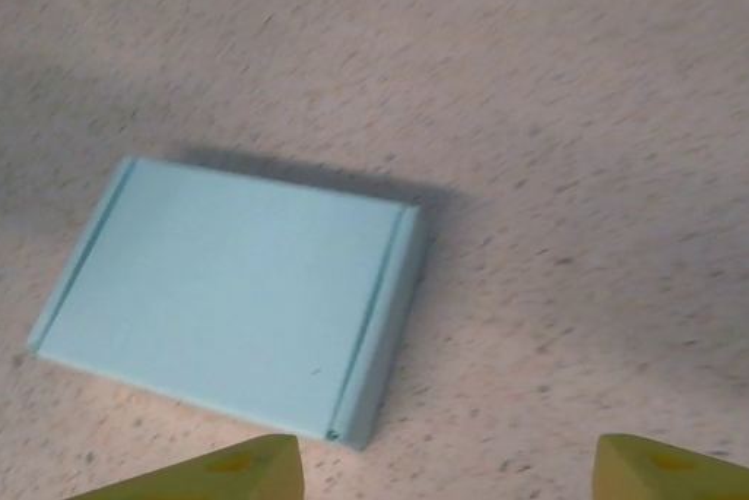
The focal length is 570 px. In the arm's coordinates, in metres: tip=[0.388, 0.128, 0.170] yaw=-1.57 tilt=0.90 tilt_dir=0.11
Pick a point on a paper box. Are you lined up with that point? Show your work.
Paper box: at (232, 296)
Going straight down, the gripper lands at: (497, 493)
Error right in the picture ≈ -0.106 m
Error up in the picture ≈ 0.076 m
Picture right, in the arm's axes = (cos(yaw), sin(yaw)) = (cos(-1.57), sin(-1.57)) = (0.001, -1.000)
Picture up, in the arm's axes = (-sin(yaw), cos(yaw)) = (1.000, 0.001)
Move = error right × picture right + error up × picture up = -0.106 × (0.001, -1.000) + 0.076 × (1.000, 0.001) = (0.076, 0.106) m
Goal = tip + move = (0.388, 0.128) + (0.076, 0.106) = (0.464, 0.234) m
Length of the move = √(0.076² + 0.106²) = 0.130 m
Lined up (within 0.02 m)? 0.130 ≥ 0.02, so no
